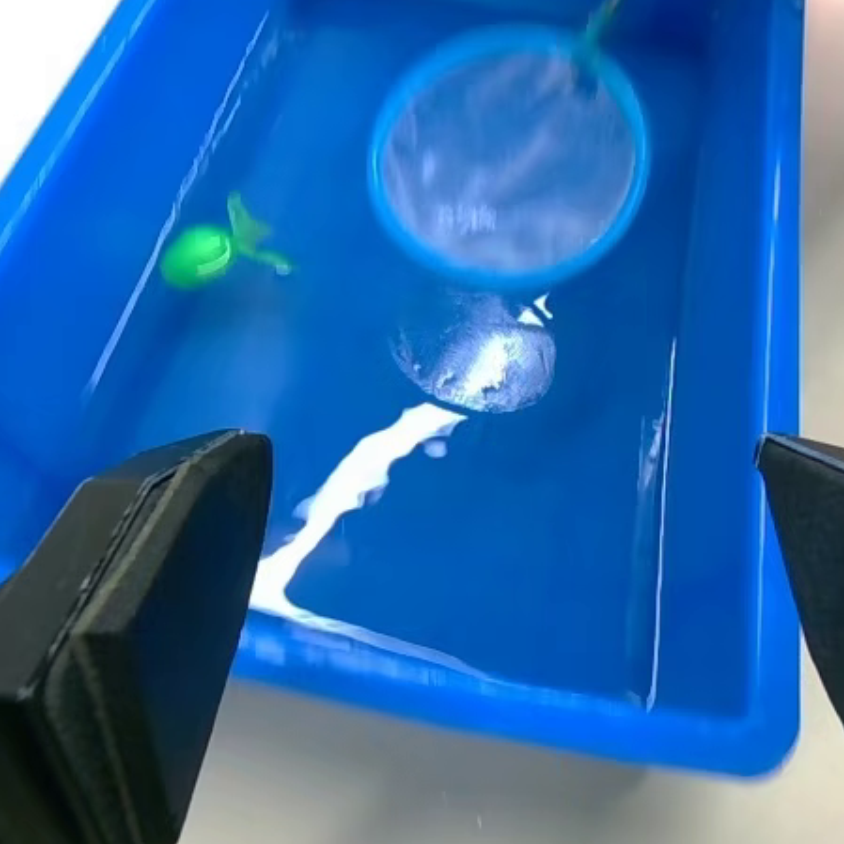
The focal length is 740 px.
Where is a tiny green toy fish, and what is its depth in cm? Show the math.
Position in the image: (202, 254)
Edge pixels: (188, 288), (267, 228)
Apparent size = √((267 - 188)² + (288 - 228)²) = 99 px
True size ≈ 3.0 cm
Distance = focal length · true size / apparent size = 740 · 3.0 / 99 = 22.4 cm
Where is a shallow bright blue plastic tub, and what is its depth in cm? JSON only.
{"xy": [544, 504], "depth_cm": 19.3}
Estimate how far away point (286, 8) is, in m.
0.26
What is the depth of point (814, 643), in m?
0.09
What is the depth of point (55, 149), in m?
0.17
